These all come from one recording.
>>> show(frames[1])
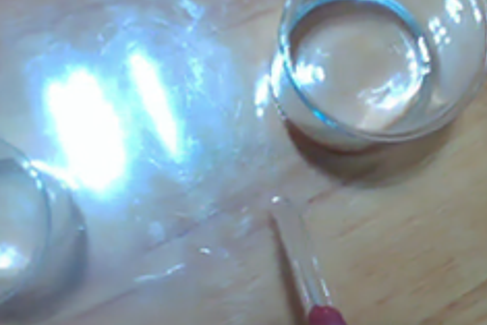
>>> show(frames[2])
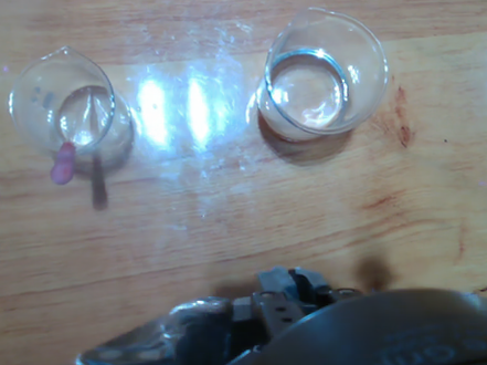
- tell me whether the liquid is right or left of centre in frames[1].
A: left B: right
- B
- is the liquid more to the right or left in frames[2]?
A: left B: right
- A
